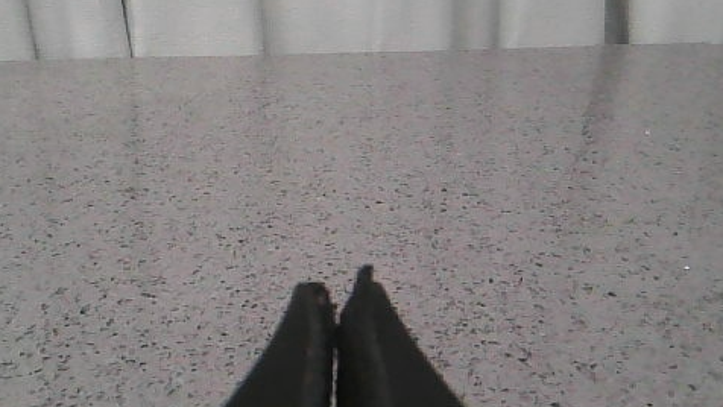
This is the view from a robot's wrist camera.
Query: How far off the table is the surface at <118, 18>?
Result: 3.3 cm
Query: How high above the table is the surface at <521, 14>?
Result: 3.0 cm
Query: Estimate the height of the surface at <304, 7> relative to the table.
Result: 3.6 cm
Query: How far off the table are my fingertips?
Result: 9.6 cm
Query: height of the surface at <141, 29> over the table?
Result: 2.4 cm
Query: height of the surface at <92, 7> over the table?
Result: 4.3 cm
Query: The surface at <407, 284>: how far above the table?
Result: 0.0 cm
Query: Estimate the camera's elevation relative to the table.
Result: 16.9 cm
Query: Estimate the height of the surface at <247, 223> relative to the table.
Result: 0.0 cm
